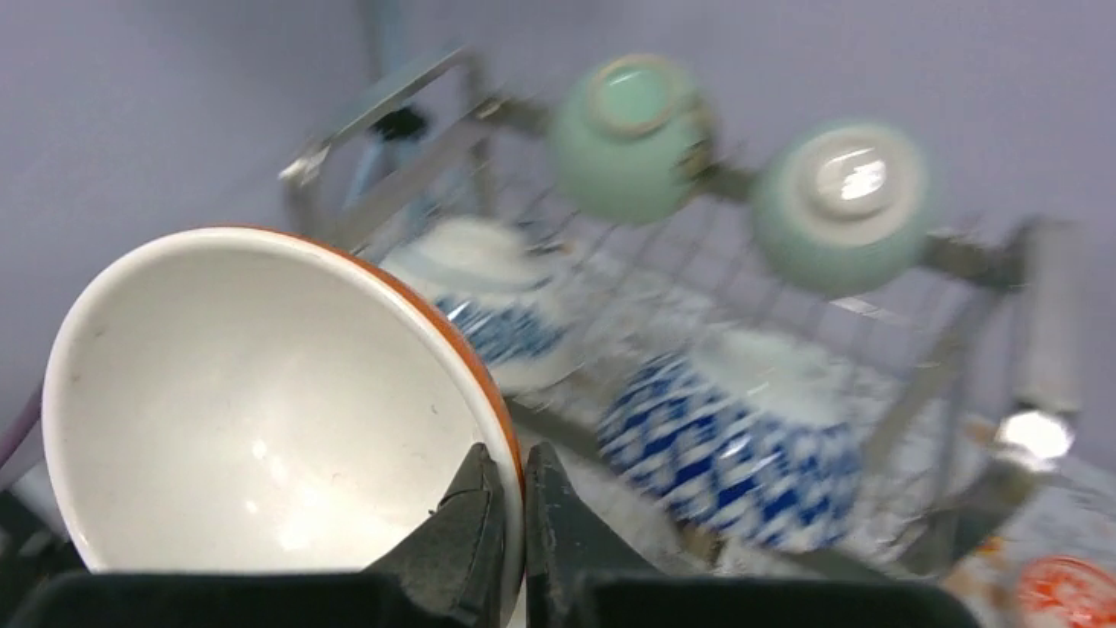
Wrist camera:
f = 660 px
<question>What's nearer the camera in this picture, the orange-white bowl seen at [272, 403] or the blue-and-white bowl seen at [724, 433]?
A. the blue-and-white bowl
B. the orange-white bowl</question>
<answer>B</answer>
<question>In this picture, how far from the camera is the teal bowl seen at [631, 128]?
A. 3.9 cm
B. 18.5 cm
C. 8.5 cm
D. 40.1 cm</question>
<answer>D</answer>
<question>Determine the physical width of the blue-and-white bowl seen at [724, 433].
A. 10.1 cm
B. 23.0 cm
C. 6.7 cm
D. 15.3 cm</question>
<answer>A</answer>
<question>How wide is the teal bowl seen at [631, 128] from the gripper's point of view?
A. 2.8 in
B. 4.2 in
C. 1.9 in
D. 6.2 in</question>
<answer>B</answer>
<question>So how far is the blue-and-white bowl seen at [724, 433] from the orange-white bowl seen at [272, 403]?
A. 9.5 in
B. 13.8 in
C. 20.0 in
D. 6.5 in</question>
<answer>D</answer>
